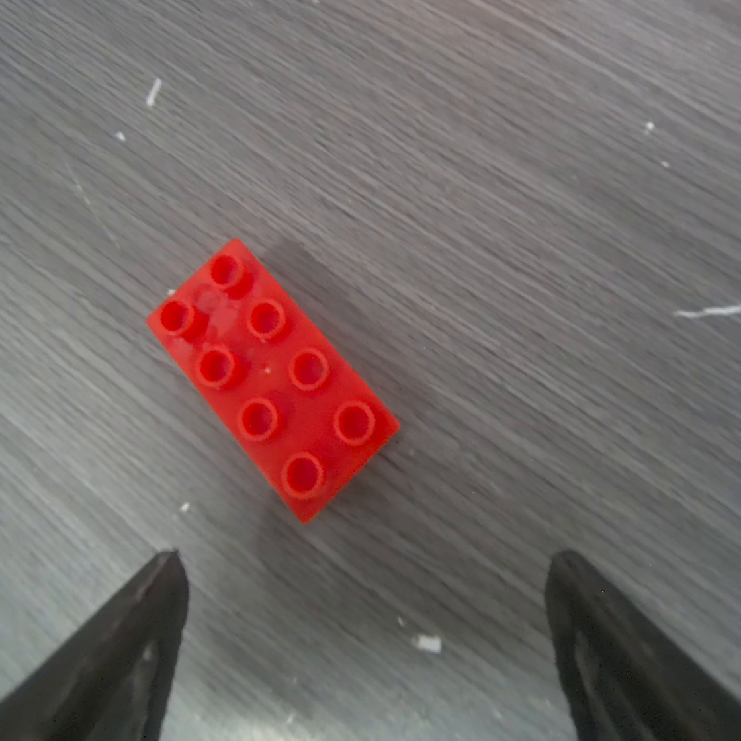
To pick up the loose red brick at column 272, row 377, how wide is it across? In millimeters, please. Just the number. 30
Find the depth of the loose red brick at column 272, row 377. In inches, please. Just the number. 4.0
